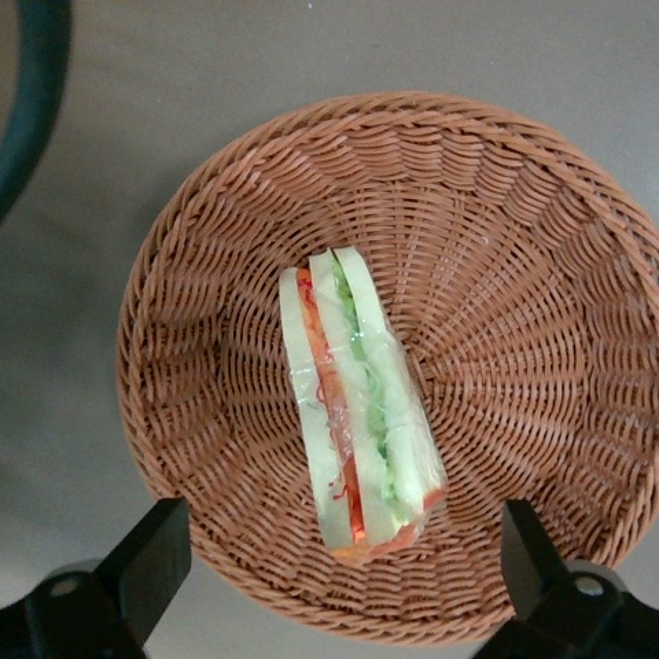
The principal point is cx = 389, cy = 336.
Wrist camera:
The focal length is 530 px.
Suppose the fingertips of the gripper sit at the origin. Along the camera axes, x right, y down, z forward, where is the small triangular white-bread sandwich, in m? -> (0.008, 0.003, 0.046)
